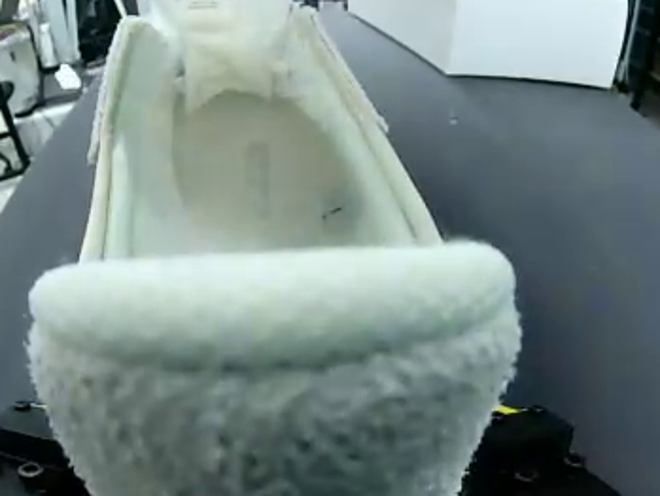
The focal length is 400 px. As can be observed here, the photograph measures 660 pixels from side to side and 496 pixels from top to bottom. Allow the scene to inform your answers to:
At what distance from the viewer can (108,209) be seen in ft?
0.267

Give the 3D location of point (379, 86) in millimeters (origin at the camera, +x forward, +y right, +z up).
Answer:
(360, 50, 154)

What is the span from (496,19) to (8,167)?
2.171m

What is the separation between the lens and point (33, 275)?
0.170m

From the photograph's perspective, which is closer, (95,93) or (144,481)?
(144,481)

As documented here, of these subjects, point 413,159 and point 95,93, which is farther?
point 95,93

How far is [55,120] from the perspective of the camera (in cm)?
144.5

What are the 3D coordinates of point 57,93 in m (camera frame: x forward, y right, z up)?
(1.431, -1.232, 0.721)

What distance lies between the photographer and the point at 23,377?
127 mm

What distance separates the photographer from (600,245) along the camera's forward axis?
205mm

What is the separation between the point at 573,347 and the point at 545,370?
22 mm

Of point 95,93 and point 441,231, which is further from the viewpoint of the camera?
point 95,93

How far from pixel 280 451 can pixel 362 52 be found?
1.590 feet

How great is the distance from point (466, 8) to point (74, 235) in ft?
1.331

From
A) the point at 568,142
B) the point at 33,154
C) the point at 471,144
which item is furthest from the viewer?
the point at 33,154

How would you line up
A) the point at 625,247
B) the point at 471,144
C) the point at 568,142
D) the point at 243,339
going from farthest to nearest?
the point at 568,142, the point at 471,144, the point at 625,247, the point at 243,339

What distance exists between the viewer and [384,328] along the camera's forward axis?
0.043m

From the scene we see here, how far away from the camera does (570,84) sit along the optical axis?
17.32 inches

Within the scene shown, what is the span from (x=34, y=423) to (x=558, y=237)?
0.813 ft

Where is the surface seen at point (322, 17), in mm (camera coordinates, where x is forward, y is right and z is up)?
(607, -4, 393)

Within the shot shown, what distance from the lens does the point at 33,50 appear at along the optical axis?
1.579 m

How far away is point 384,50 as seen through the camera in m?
0.459

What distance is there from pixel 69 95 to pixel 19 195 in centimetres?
168.9
